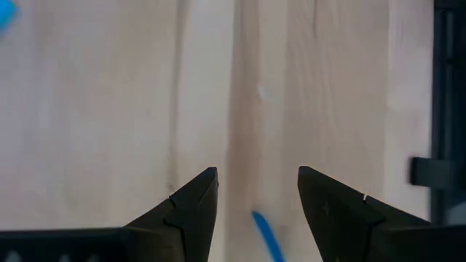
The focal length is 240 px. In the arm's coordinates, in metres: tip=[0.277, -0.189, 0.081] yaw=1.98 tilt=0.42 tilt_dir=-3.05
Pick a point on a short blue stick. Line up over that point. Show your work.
Short blue stick: pixel (266, 233)
Going straight down, the gripper lands at: (232, 161)
Offset right in the image: about 0.028 m
Offset up in the image: about -0.061 m
Image right, in the arm's axes = (cos(yaw), sin(yaw)) = (cos(1.98), sin(1.98)) = (-0.398, 0.917)
Image up, in the arm's axes = (-sin(yaw), cos(yaw)) = (-0.917, -0.398)
Move = offset right * image right + offset up * image up = 0.028 * (-0.398, 0.917) + (-0.061) * (-0.917, -0.398) = (0.045, 0.050) m
Target = tip + move = (0.277, -0.189) + (0.045, 0.050) = (0.322, -0.139) m
Length of the move = sqrt(0.045^2 + 0.050^2) = 0.067 m
Lined up before moving (within 0.02 m)? 0.067 >= 0.02, so no
